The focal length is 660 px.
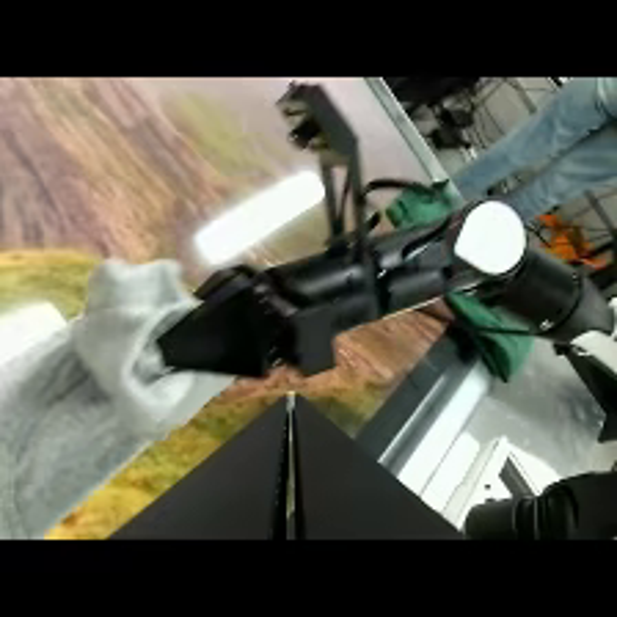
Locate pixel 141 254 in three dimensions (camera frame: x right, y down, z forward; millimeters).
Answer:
(-150, -66, 683)

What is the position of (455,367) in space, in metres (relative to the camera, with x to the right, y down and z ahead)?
(0.248, 0.072, 0.976)

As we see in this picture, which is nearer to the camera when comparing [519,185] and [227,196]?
[227,196]

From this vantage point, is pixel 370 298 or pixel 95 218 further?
pixel 95 218

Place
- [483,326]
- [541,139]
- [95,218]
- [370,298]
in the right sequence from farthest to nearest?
[541,139]
[483,326]
[95,218]
[370,298]

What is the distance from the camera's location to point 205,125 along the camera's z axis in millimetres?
825

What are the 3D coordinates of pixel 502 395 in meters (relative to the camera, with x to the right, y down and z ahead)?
(0.333, 0.118, 1.024)

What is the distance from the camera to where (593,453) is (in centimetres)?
114.1

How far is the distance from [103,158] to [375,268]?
38.2cm

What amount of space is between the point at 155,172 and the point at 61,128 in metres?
0.109

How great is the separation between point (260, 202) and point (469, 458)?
1.472 ft

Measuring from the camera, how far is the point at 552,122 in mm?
2072

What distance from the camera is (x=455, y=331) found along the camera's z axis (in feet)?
3.326

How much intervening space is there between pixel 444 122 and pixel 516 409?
6.223ft

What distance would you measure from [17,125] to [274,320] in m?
0.398

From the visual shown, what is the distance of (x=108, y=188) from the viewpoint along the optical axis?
68.9cm

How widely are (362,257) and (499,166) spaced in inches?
75.44

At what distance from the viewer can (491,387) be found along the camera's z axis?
39.93 inches

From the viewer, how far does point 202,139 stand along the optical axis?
2.664ft

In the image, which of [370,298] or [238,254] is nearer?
[370,298]

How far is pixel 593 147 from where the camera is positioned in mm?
2054

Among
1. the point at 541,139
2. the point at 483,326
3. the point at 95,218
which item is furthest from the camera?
the point at 541,139

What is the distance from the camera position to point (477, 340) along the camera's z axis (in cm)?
102.1
